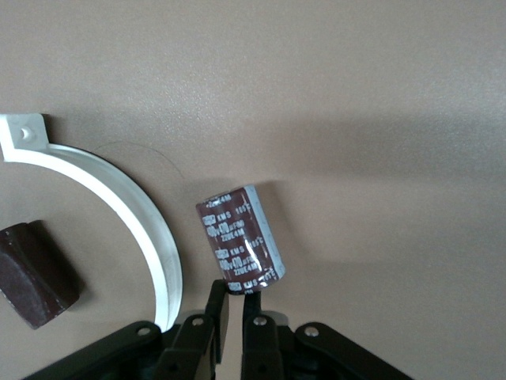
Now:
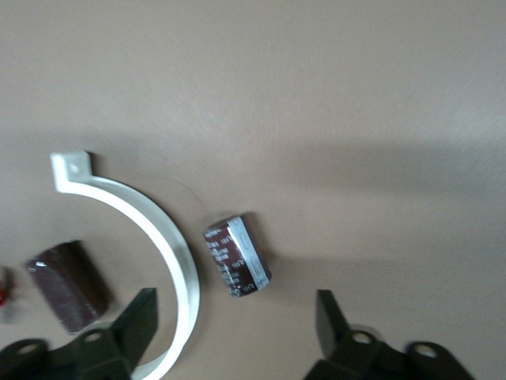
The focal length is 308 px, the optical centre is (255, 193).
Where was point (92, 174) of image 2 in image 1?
[49, 141]
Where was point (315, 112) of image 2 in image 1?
[316, 58]
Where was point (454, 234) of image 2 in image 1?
[482, 207]
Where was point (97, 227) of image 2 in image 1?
[60, 205]
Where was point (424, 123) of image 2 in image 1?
[452, 70]
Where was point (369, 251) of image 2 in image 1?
[380, 228]
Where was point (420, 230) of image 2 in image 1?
[441, 203]
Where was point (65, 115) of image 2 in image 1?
[10, 68]
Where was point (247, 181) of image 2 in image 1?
[235, 146]
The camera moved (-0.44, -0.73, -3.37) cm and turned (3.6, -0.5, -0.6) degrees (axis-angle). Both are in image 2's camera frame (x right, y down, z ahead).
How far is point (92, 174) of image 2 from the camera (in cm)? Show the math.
Same point in image 1: (49, 141)
Lens distortion: small
With the camera's turn undone = (49, 141) rotated by (-3.6, 0.5, 0.6) degrees = (55, 159)
Disparity in x = 55 − 92 = -37 px
Pixels from centre = 55 − 255 = -200 px
Depth = (focal length × move right − pixels from centre × move ahead) ÷ disparity = (308 × (-0.44) − (-200) × (-3.37)) ÷ (-37) = (-135.52 − 674) ÷ (-37) = -809.52 ÷ (-37) = 21.9 cm
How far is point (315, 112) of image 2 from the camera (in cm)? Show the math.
Same point in image 1: (316, 58)
Lens distortion: small
With the camera's turn undone = (316, 58) rotated by (-3.6, 0.5, 0.6) degrees = (319, 81)
Disparity in y = 81 − 112 = -31 px
Pixels from centre = 81 − 193 = -112 px
Depth = (focal length × move down − pixels from centre × move ahead) ÷ disparity = (308 × (-0.73) − (-112) × (-3.37)) ÷ (-31) = (-224.84 − 377.44) ÷ (-31) = -602.28 ÷ (-31) = 19.4 cm
